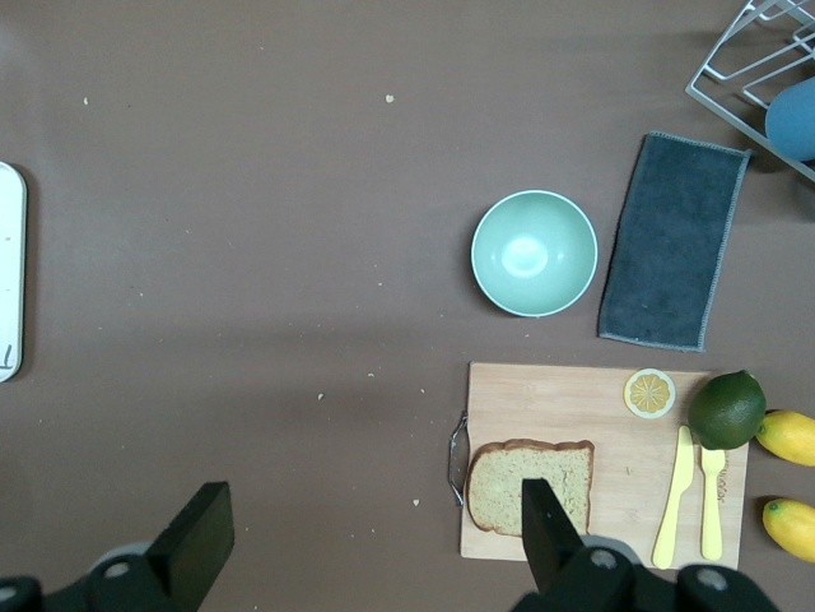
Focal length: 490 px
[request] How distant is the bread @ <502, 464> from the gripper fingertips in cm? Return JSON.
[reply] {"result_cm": 42.2}
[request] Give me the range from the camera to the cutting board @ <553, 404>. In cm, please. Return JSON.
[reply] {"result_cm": 56.7}
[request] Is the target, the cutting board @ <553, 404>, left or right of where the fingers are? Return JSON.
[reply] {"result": "right"}
